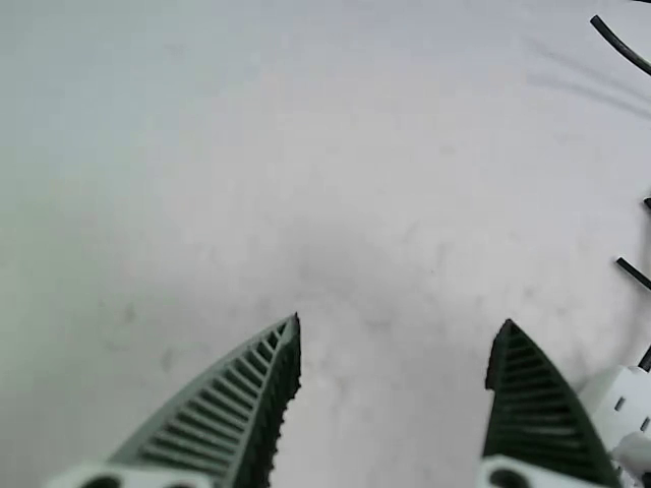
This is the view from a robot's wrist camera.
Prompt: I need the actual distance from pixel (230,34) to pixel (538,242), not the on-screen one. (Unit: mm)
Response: I get 249 mm.

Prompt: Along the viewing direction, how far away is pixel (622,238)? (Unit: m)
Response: It's 0.25 m away.

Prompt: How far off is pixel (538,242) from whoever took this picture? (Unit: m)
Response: Estimated at 0.25 m.

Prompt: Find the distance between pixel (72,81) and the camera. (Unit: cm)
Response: Approximately 30 cm.

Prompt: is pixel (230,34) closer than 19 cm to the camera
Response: no

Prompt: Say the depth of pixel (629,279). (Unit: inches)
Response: Estimated at 9 in.

